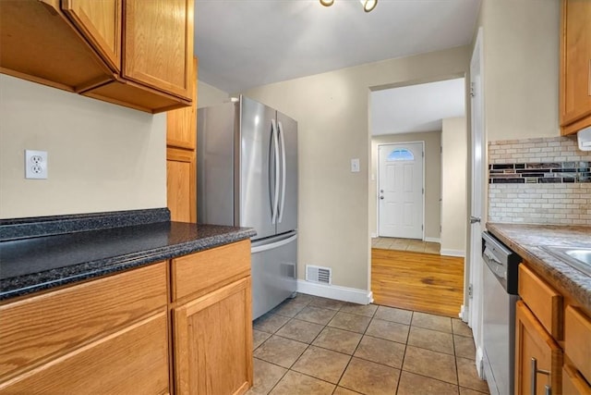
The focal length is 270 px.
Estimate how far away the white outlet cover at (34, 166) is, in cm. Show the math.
Opposite edges: (36, 150), (36, 179)
Actual span ≈ 11.7 cm
Span in pixels = 179 - 150 = 29 px
Depth = focal length * actual span / span in pixels = 270 * 11.7 / 29 = 108.9 cm
